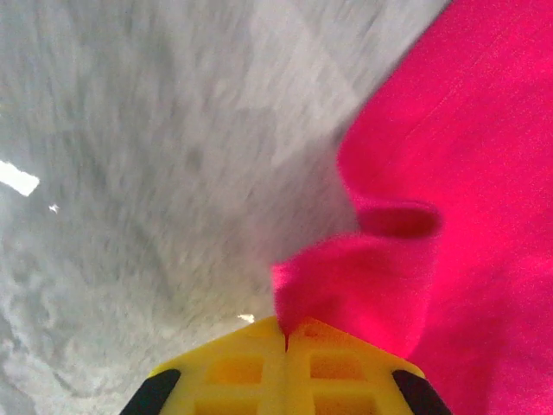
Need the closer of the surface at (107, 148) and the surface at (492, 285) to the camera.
The surface at (107, 148).
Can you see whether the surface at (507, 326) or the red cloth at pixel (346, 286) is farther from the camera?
The surface at (507, 326).
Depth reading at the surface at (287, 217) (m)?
0.083 m.
